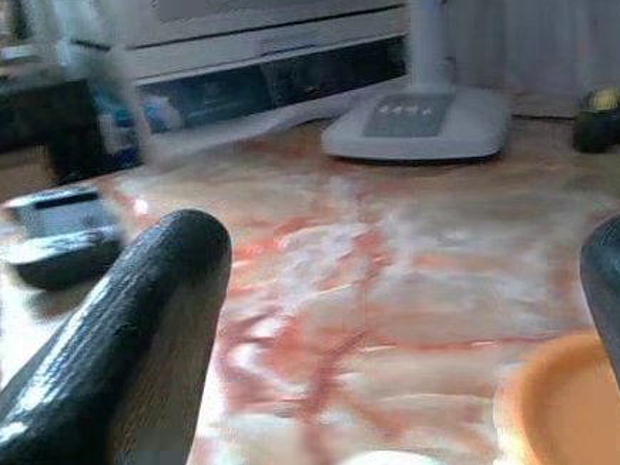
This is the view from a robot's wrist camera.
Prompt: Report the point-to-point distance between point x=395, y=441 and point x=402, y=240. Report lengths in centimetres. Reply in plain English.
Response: The segment joining point x=395, y=441 and point x=402, y=240 has a length of 24.4 cm.

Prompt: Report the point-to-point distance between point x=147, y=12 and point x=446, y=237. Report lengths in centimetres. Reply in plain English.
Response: The segment joining point x=147, y=12 and point x=446, y=237 has a length of 65.3 cm.

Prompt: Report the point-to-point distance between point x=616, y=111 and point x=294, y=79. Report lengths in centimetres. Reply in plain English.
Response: The segment joining point x=616, y=111 and point x=294, y=79 has a length of 57.4 cm.

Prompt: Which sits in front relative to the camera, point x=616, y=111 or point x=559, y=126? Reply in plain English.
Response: Measured from the camera, the closer of point x=616, y=111 and point x=559, y=126 is point x=616, y=111.

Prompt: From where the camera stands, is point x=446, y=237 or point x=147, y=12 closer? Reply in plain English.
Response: Of the two, point x=446, y=237 and point x=147, y=12, the one nearest the camera is point x=446, y=237.

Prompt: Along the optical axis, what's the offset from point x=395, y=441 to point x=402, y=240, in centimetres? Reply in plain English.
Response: Point x=402, y=240 is farther from the camera than point x=395, y=441 by 21.5 cm.

